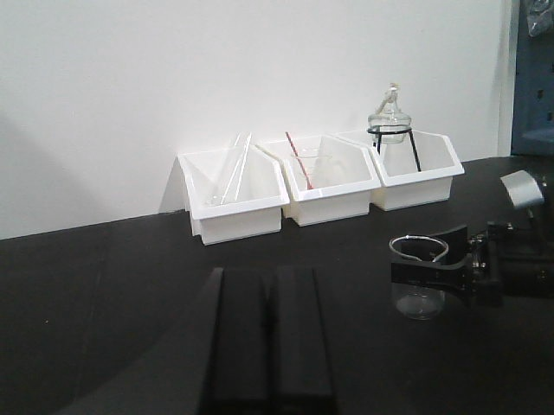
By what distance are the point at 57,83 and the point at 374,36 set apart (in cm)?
61.9

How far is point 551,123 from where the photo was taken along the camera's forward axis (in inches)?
40.90

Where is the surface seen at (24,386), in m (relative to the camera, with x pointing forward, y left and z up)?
(0.395, 0.224, -0.183)

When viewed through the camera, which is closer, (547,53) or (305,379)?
(305,379)

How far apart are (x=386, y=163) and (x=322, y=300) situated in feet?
2.721

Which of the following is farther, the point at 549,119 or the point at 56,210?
the point at 549,119

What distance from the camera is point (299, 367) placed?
7.7 centimetres

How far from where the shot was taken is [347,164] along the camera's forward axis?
79.2cm

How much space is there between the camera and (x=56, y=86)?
75.1 cm

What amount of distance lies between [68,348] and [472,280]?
400 mm

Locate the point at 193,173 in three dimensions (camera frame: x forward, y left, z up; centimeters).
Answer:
(82.9, 14.4, 2.9)

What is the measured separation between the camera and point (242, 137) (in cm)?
86.8

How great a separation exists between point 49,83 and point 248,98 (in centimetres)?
35.7

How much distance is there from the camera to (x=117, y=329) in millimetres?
471

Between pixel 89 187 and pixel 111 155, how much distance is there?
0.241ft

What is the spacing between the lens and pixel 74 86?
0.758 meters

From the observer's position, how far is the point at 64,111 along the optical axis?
0.764 m

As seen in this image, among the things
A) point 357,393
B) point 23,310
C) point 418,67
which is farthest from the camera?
point 418,67

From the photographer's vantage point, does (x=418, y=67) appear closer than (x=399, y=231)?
No

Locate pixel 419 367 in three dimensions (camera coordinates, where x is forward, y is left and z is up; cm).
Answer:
(37.5, -13.2, -15.7)

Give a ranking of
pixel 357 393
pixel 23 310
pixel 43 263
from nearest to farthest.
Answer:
pixel 357 393
pixel 23 310
pixel 43 263

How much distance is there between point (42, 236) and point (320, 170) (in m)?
0.548

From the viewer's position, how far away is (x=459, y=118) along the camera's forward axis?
99.8 centimetres
